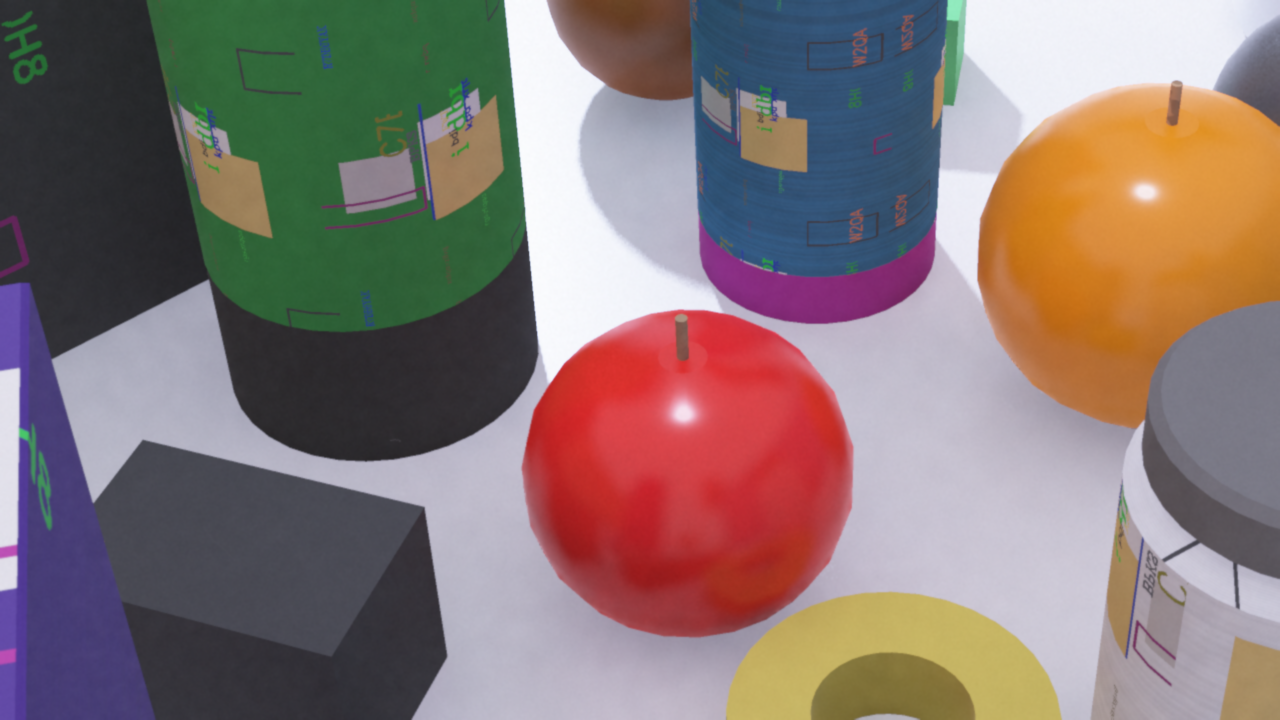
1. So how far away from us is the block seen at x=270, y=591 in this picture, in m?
Somewhere near 0.436 metres.
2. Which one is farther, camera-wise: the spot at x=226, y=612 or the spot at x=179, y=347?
The spot at x=179, y=347.
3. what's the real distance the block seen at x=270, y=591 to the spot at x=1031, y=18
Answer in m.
~0.323 metres
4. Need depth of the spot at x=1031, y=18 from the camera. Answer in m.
0.658 metres.
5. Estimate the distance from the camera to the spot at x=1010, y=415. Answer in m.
0.530 metres, roughly.
